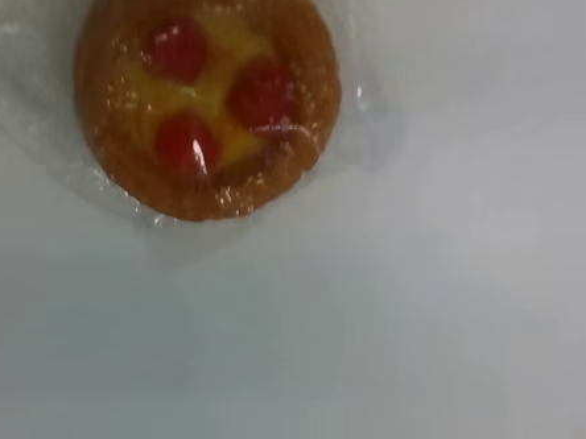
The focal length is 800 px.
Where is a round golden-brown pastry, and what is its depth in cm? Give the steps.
Pixel: (207, 95)
Edges: (77, 108), (338, 108)
Apparent size = 338 - 77 = 261 px
Actual size ~ 7.1 cm
Distance from the camera = focal length * actual size / apparent size = 800 * 7.1 / 261 = 21.8 cm
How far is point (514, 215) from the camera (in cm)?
26.0
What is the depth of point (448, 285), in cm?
27.0
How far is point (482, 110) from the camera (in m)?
0.247
